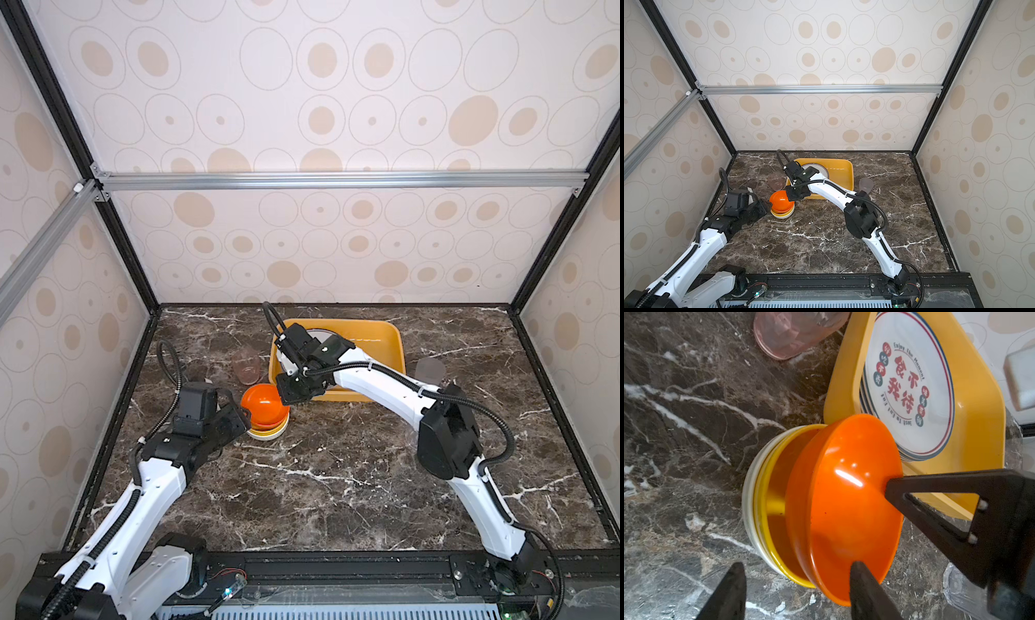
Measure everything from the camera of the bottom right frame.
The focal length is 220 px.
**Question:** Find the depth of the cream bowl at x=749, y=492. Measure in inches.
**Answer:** Close to 5.8 inches.

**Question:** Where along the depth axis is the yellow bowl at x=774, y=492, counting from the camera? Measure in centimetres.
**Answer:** 13.8 centimetres, roughly.

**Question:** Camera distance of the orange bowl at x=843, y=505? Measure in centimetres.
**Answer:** Estimated at 18.7 centimetres.

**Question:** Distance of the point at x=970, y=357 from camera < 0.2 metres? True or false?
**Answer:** false

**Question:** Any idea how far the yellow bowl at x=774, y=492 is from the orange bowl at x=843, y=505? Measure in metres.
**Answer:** ~0.068 metres

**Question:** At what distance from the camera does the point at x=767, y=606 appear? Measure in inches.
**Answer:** About 8.6 inches from the camera.

